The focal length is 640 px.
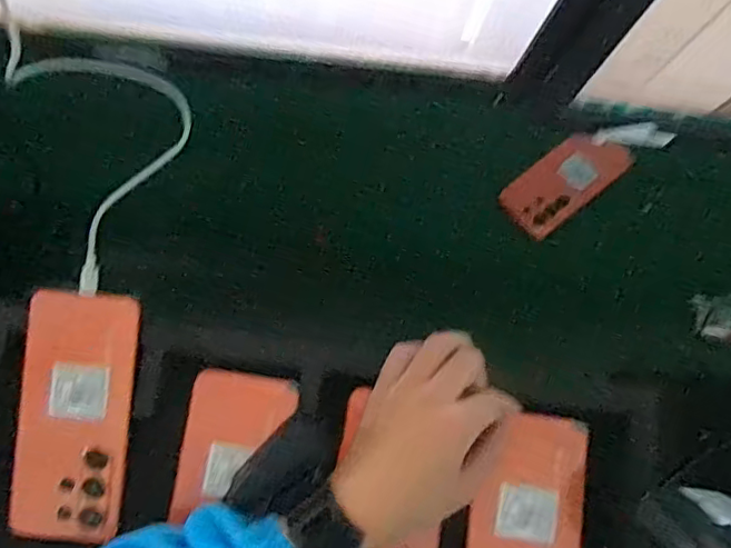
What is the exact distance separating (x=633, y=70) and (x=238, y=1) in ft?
0.787

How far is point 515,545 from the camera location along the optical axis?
0.445 metres

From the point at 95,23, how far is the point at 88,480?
30.2 centimetres

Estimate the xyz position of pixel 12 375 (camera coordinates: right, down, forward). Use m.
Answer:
(-0.259, 0.074, 0.458)

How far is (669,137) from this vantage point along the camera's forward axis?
37.4 cm

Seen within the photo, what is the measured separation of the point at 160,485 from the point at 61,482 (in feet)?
0.231

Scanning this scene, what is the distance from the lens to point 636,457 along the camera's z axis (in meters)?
0.819

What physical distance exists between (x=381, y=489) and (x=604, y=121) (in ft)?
0.836

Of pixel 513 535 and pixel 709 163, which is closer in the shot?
pixel 513 535

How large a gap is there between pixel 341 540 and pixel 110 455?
184 mm

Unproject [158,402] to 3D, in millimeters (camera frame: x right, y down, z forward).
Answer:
(-151, 94, 457)

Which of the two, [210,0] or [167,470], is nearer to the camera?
[210,0]

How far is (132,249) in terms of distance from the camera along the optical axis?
46.3 cm

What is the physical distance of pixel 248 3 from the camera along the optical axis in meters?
0.412

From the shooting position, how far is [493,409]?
42.8cm

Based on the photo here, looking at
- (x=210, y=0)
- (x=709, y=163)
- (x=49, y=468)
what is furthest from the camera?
(x=709, y=163)

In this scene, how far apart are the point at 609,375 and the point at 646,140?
567 millimetres

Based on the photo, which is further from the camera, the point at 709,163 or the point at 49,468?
the point at 709,163

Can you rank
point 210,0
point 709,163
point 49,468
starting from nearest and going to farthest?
point 210,0, point 49,468, point 709,163

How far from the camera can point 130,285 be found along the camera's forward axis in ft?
1.528

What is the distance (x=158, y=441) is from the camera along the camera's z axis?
1.482 feet

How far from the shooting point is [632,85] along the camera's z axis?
0.329m

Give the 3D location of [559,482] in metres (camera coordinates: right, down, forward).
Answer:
(0.136, 0.147, 0.450)
